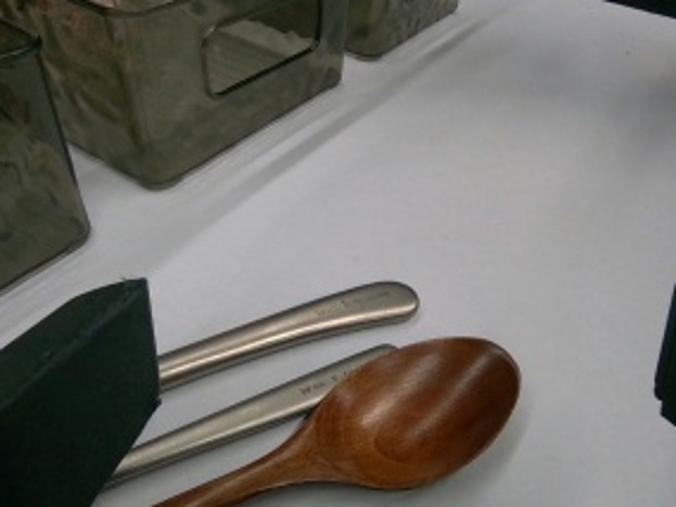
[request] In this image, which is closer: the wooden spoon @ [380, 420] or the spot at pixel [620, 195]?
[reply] the wooden spoon @ [380, 420]
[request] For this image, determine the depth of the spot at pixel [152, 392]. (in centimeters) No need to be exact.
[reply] 9 cm
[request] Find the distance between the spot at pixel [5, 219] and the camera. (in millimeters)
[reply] 175 mm
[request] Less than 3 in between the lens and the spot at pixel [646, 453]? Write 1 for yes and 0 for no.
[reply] 0
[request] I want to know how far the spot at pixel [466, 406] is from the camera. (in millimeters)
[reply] 148 mm
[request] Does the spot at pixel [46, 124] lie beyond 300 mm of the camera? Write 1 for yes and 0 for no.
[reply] 0
